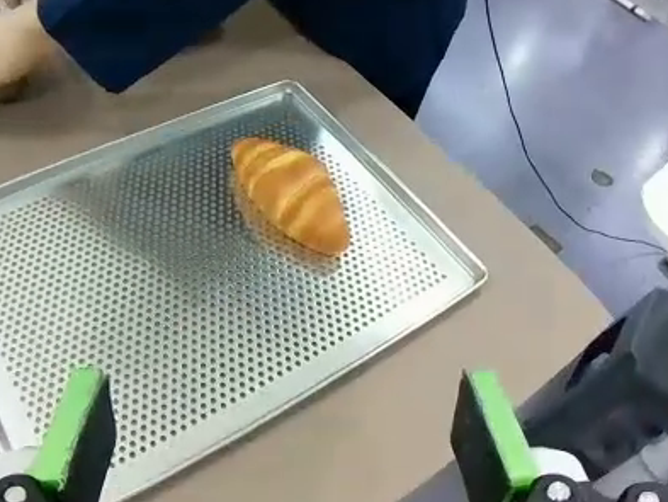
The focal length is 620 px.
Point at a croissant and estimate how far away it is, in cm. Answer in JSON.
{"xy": [291, 194], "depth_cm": 50.6}
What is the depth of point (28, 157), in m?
0.569
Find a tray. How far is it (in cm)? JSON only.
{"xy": [80, 300], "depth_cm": 47.2}
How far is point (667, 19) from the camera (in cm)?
285.0
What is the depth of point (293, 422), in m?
0.423
